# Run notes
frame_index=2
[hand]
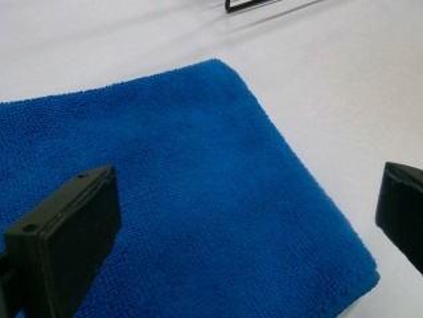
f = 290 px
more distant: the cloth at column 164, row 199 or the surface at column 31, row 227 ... cloth at column 164, row 199
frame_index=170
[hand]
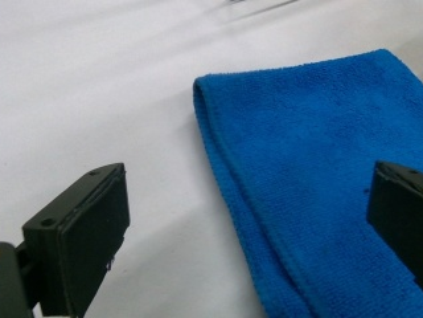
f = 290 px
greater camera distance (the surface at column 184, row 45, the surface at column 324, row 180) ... surface at column 184, row 45
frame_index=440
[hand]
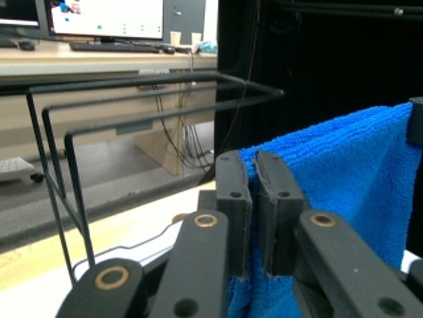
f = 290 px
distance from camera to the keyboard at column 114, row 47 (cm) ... 151
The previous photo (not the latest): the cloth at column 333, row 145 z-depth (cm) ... 16
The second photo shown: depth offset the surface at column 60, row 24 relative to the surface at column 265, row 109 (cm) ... 4
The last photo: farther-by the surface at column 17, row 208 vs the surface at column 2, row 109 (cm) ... 29
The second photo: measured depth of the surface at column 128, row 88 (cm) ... 18
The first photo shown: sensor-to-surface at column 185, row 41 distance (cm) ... 23
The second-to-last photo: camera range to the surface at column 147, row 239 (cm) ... 13
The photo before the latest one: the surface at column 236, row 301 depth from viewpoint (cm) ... 12
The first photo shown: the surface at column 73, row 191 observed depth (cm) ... 8
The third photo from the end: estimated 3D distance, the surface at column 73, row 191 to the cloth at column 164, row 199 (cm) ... 7
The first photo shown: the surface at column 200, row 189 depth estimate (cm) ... 15
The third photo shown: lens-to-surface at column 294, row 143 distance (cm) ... 13
